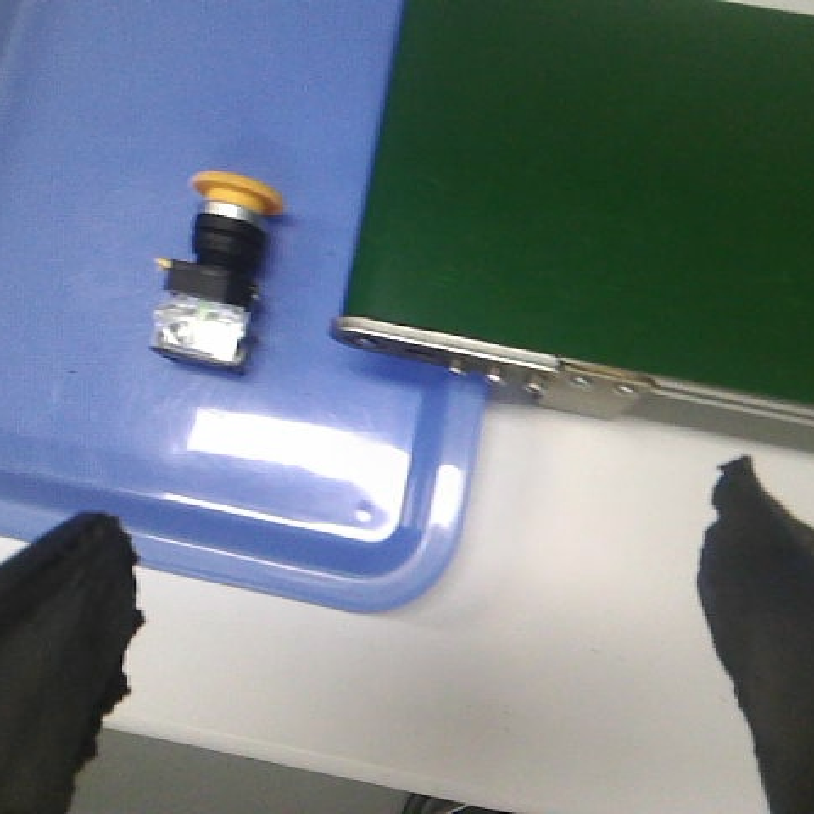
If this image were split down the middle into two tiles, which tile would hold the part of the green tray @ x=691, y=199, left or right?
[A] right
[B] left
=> A
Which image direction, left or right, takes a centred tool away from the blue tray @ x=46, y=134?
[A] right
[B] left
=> A
